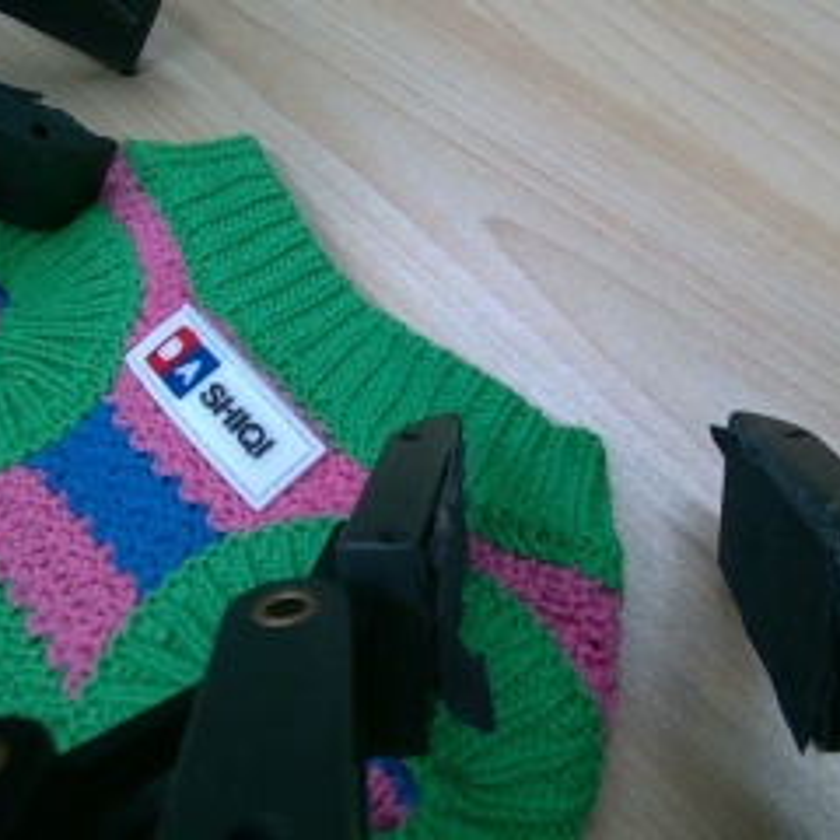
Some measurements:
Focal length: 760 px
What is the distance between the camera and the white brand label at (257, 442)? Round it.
5 inches
